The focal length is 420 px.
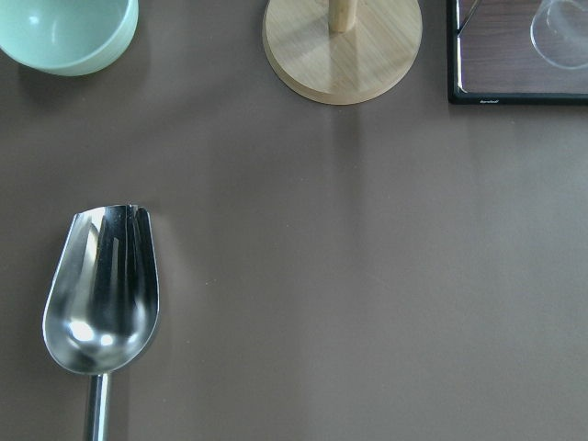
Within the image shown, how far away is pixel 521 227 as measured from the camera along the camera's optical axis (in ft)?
1.220

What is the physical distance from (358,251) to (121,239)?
209mm

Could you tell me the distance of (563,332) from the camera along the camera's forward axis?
35.8 centimetres

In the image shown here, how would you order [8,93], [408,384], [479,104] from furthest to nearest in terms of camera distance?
[8,93]
[479,104]
[408,384]

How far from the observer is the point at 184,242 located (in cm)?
39.0

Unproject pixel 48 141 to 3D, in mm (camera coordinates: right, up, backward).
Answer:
(-239, 75, -411)

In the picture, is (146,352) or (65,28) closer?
(146,352)

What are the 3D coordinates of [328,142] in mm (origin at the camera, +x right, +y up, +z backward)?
(31, 71, -393)

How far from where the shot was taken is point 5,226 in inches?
15.86

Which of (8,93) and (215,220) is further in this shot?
(8,93)

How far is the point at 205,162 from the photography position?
398 millimetres

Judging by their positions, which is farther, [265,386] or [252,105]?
[252,105]

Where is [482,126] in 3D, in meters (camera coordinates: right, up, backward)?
(0.170, 0.084, -0.386)

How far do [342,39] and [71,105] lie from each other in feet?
0.883

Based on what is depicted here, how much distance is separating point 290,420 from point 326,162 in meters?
0.229

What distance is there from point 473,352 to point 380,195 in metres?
0.156

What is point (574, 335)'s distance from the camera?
1.172 feet

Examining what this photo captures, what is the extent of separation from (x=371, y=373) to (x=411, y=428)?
0.055 m

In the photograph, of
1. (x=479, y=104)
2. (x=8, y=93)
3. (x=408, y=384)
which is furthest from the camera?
(x=8, y=93)

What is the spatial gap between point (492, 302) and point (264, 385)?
0.688ft

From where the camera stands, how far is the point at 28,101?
0.418 metres

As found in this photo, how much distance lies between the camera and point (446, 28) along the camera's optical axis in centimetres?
40.0

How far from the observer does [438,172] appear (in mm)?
383
